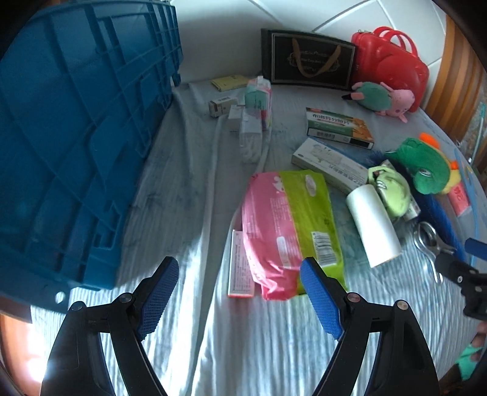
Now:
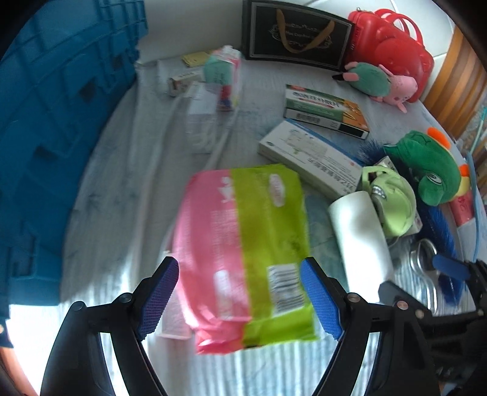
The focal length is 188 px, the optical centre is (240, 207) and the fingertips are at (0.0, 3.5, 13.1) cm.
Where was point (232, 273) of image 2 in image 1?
[287, 238]
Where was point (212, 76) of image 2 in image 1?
[253, 103]
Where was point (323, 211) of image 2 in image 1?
[342, 203]
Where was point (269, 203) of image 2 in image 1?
[306, 194]
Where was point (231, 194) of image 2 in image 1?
[281, 187]
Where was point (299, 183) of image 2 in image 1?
[324, 182]
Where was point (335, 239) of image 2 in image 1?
[353, 221]
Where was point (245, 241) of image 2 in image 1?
[294, 216]
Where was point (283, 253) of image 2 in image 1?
[319, 225]
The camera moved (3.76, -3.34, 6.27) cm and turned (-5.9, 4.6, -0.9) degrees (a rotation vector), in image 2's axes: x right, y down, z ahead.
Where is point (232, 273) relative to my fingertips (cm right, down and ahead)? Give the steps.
Match in image 1: (287, 238)
Lens distortion: small
With the camera's turn undone = (287, 238) rotated by (5.9, -4.6, 0.9) degrees = (270, 219)
Parallax in y = 219 - 273 = -54 px
Pixels from centre = 219 - 207 = 12 px
Depth = (focal length * move down - pixels from centre * move ahead) / parallax = (188 * (-3.34) - 12 * 6.27) / (-54) = (-627.92 - 75.24) / (-54) = -703.16 / (-54) = 13.0 cm
Right of the camera = (x - centre x) * depth / focal length = (232 - 240) * 13.0 / 188 = -0.6 cm
Down from the camera = (y - centre y) * depth / focal length = (273 - 207) * 13.0 / 188 = 4.6 cm
From the fingertips = (right, down, depth) - fingertips = (-0.6, 4.6, 13.0) - (0.0, 3.5, 13.1) = (-0.6, 1.1, -0.1) cm
Between the fingers? maybe
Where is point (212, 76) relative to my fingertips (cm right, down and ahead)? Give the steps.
Match in image 1: (253, 103)
Lens distortion: too large to triangulate
Depth by eye ≈ 20.0 cm
Right of the camera ≈ -3.6 cm
Down from the camera ≈ -17.1 cm
From the fingertips = (right, down, depth) - fingertips = (-3.6, -17.1, 20.0) - (0.0, 3.5, 13.1) = (-3.6, -20.6, 6.9) cm
Between the fingers? no
